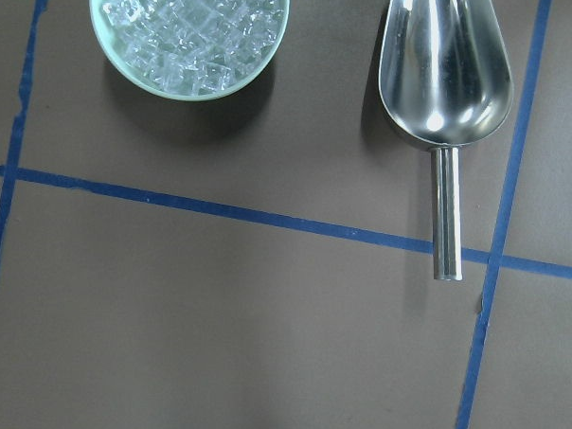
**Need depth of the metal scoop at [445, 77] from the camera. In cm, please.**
approximately 33.4 centimeters

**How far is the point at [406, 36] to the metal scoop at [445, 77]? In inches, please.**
approximately 1.7 inches

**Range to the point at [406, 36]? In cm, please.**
approximately 33.3 centimeters

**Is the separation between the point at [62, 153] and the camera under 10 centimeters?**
no

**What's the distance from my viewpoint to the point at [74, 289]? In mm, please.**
approximately 356 millimeters

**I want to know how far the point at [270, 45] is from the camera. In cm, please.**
approximately 30.7 centimeters

